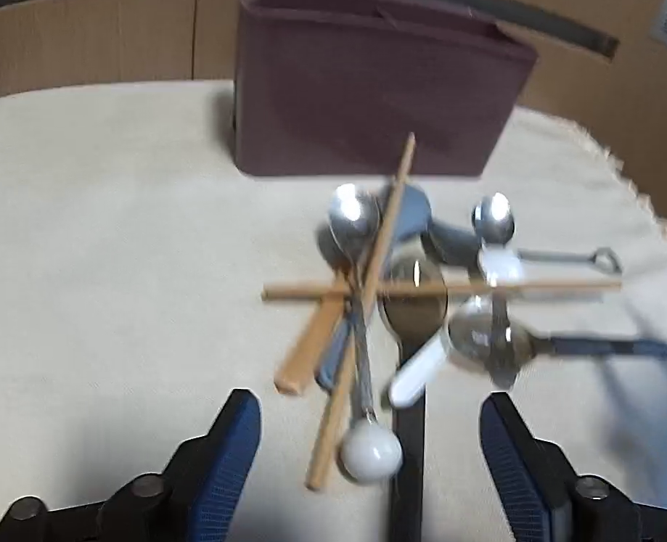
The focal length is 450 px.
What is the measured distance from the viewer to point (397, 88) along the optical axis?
0.790ft

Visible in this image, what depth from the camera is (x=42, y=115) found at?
28.5 centimetres

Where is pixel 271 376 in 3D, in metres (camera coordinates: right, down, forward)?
(-0.026, 0.044, 0.182)

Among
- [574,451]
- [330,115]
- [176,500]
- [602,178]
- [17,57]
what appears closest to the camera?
[176,500]

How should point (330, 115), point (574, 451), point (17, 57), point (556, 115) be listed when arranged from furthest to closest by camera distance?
point (556, 115), point (17, 57), point (330, 115), point (574, 451)

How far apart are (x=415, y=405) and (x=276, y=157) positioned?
163 millimetres

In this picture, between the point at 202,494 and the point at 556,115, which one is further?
the point at 556,115

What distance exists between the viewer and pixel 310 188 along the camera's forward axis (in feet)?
0.889

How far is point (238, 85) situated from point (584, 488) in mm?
244

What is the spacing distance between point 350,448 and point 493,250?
14.6 centimetres

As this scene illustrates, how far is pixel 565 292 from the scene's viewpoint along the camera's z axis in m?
0.246

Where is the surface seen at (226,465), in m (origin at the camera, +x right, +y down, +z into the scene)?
(-0.023, 0.041, 0.086)

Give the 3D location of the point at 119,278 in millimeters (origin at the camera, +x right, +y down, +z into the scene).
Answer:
(-104, 3, 200)

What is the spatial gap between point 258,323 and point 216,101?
0.706ft

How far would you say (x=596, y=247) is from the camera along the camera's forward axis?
0.284 m

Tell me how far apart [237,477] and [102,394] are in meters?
0.100

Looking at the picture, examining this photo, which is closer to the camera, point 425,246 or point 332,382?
point 332,382

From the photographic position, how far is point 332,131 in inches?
10.06

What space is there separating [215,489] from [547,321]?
20.7cm

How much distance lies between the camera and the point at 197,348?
0.183m

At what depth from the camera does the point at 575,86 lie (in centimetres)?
42.5

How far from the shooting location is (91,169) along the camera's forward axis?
25.1 centimetres
